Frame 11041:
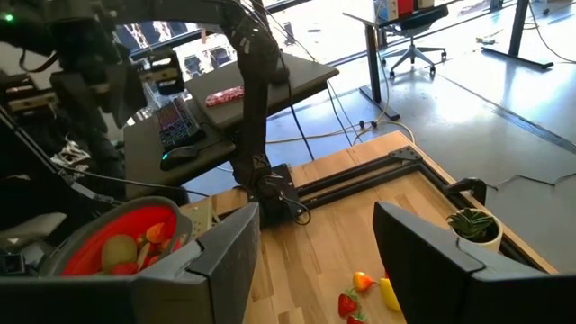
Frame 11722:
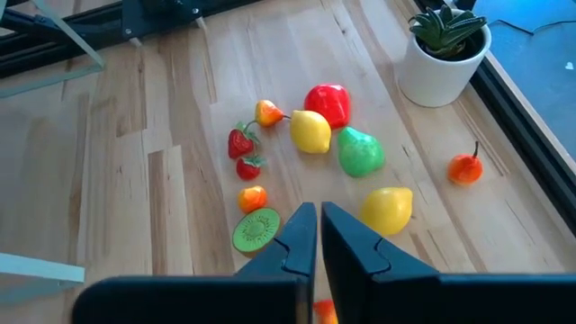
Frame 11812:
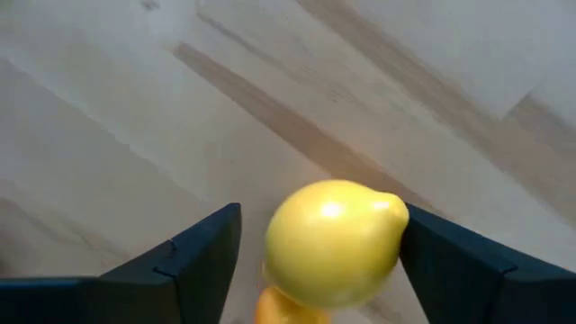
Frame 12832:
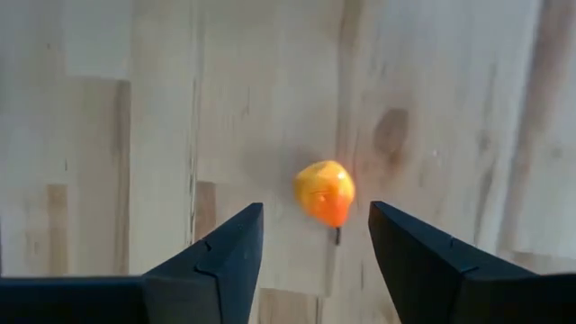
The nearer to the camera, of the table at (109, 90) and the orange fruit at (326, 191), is the orange fruit.
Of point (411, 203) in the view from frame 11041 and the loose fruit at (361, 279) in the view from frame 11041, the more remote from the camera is point (411, 203) in the view from frame 11041.
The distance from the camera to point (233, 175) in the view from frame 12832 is 174mm.
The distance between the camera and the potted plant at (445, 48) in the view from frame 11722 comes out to 286mm.
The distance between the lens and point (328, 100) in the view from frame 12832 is 164mm.
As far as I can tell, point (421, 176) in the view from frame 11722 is 309mm from the camera.
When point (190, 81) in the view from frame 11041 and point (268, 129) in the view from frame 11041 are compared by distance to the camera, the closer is point (190, 81) in the view from frame 11041.
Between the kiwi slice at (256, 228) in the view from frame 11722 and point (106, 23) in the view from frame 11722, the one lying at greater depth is point (106, 23) in the view from frame 11722.
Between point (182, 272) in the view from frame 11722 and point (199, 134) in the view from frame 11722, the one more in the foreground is point (182, 272) in the view from frame 11722.
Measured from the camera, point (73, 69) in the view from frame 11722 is 452mm away.
